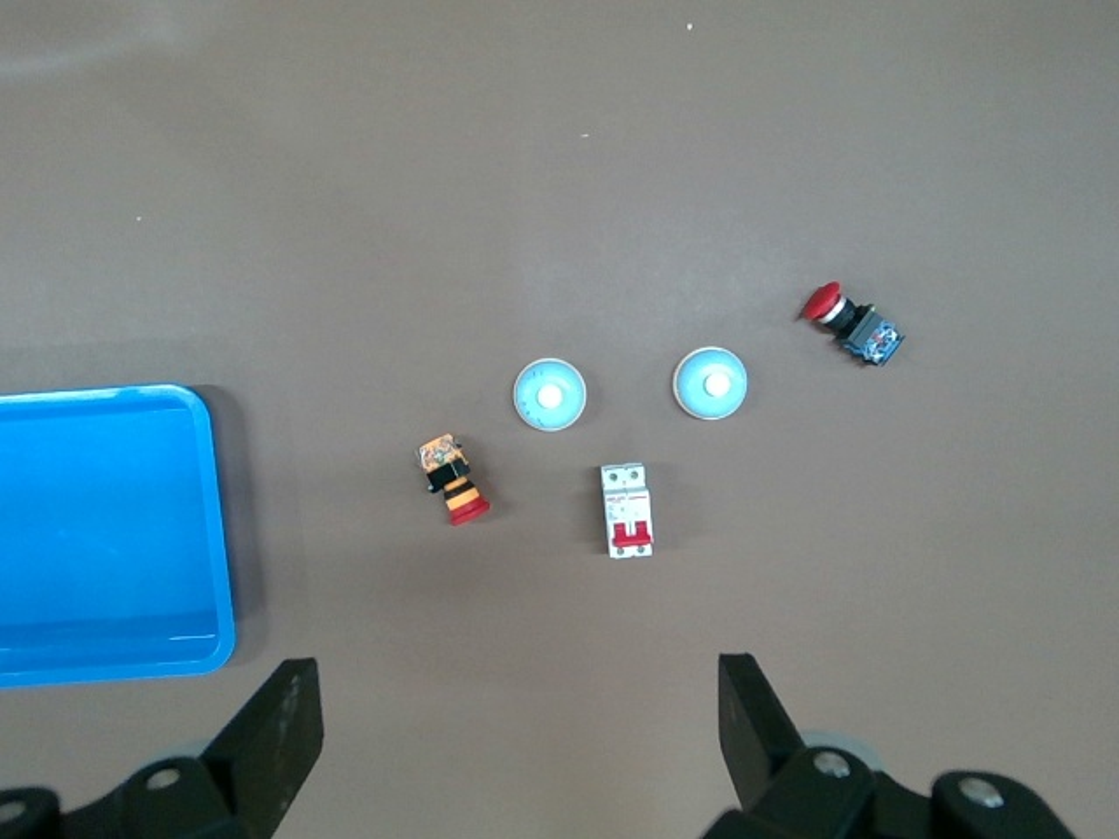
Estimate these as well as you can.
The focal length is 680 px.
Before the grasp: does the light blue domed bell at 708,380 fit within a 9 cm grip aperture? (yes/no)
Yes
